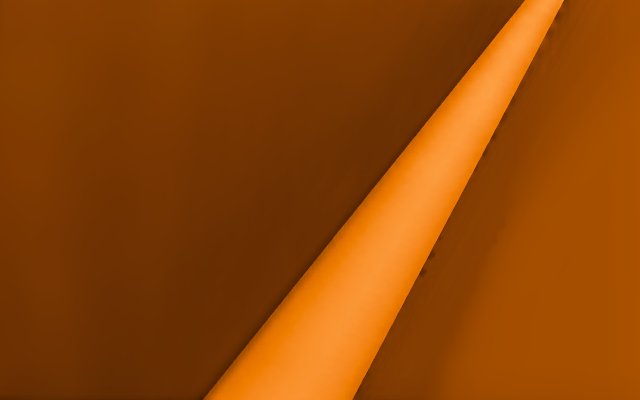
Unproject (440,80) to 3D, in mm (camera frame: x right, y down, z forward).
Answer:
(168, -167, 714)

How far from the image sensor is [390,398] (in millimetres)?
130

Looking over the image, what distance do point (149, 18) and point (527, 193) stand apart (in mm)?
102

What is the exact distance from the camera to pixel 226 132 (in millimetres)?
205

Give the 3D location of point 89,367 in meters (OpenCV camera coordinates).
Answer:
(-0.090, 0.066, 0.200)

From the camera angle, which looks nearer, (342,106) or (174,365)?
(174,365)

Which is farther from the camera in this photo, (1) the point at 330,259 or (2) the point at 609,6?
(1) the point at 330,259

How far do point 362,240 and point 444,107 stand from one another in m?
0.395

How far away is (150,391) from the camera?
0.915 ft

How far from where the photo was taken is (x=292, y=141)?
0.282 m

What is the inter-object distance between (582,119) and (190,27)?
113 mm

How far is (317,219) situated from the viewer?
444 millimetres

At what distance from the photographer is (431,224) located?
0.630 meters

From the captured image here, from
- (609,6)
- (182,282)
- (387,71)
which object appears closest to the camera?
(609,6)

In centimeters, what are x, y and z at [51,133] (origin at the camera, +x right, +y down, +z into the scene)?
(-6.4, -1.6, 12.2)

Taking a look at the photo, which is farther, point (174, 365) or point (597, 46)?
point (174, 365)

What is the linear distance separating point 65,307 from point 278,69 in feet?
0.405

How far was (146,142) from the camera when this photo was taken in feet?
0.521

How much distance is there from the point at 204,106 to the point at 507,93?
916 mm

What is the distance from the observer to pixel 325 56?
262 millimetres

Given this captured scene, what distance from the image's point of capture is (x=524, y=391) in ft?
0.124

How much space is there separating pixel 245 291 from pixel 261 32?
0.206 m

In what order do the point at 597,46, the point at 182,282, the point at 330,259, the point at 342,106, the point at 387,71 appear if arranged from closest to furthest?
the point at 597,46 < the point at 182,282 < the point at 342,106 < the point at 387,71 < the point at 330,259
